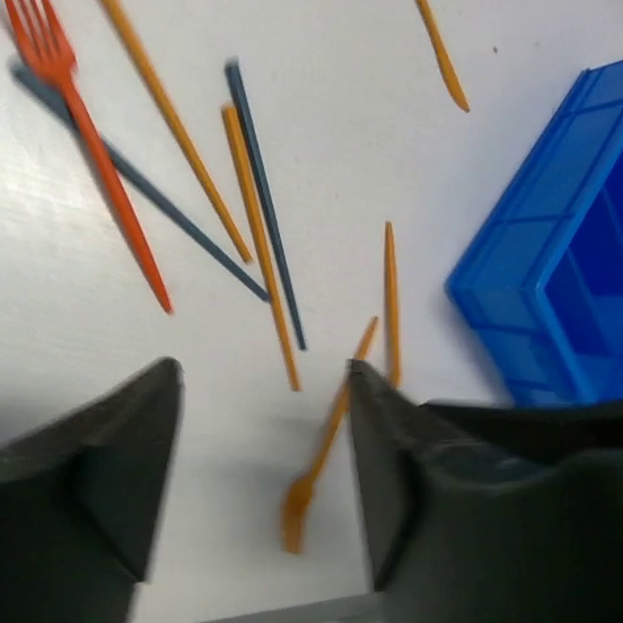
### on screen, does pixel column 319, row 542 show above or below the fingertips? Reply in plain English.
In the shot, pixel column 319, row 542 is below the fingertips.

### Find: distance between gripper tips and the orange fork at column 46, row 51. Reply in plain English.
Roughly 212 millimeters.

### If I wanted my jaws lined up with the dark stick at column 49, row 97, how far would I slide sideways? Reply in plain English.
112 millimeters left, roughly.

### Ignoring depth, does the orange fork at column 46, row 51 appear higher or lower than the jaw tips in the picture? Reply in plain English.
The orange fork at column 46, row 51 is higher in the picture.

